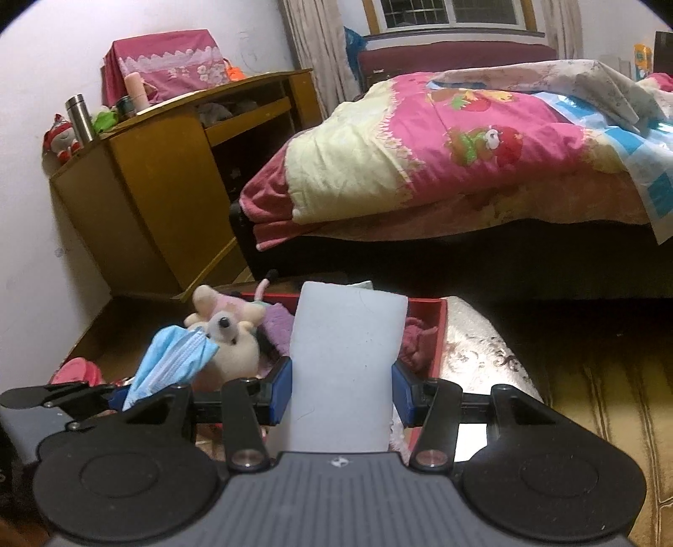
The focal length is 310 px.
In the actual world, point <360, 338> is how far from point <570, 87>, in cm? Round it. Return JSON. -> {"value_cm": 56}
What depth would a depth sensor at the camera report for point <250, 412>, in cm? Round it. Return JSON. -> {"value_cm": 8}
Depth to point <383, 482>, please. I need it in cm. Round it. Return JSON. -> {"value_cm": 5}
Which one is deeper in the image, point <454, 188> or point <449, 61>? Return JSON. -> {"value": "point <449, 61>"}
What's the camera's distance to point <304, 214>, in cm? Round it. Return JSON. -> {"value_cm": 46}
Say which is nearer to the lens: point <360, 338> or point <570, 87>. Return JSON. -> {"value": "point <360, 338>"}
